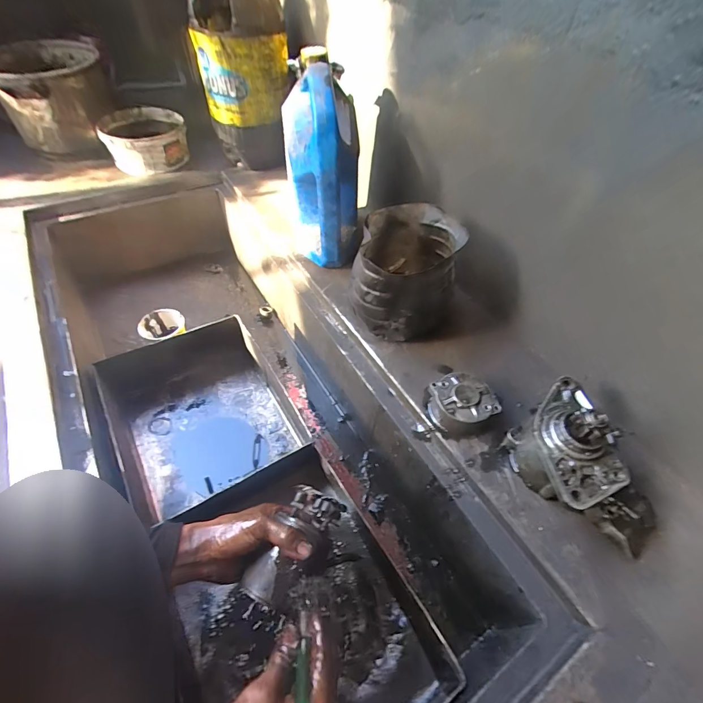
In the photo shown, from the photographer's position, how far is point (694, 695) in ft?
1.150

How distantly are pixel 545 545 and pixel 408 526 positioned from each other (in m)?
0.248

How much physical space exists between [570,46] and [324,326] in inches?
19.32

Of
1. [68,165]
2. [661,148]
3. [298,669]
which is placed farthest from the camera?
[68,165]

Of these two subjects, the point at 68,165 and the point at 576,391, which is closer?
the point at 576,391

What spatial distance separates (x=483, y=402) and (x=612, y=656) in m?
0.283

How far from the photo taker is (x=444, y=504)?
0.527m

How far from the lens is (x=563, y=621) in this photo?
15.83 inches

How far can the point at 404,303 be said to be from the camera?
1.769ft

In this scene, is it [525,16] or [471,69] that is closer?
[525,16]

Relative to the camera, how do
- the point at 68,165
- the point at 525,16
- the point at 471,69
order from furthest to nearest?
1. the point at 68,165
2. the point at 471,69
3. the point at 525,16

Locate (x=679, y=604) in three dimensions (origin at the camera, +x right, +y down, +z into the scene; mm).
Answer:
(352, 272, 394)

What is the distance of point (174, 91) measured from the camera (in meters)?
0.899

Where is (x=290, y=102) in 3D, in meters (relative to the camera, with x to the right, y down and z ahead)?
(-0.106, -0.430, 0.635)

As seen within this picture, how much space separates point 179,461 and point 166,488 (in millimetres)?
51

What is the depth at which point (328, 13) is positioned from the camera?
2.500ft

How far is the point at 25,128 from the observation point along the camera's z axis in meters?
0.870

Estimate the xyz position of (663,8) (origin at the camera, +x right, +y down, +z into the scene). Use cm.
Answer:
(27.8, -30.6, 32.8)

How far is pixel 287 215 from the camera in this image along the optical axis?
0.874m

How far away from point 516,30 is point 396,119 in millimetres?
268

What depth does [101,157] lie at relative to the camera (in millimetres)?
912

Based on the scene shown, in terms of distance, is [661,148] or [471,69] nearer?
[661,148]

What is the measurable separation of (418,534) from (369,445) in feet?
0.565
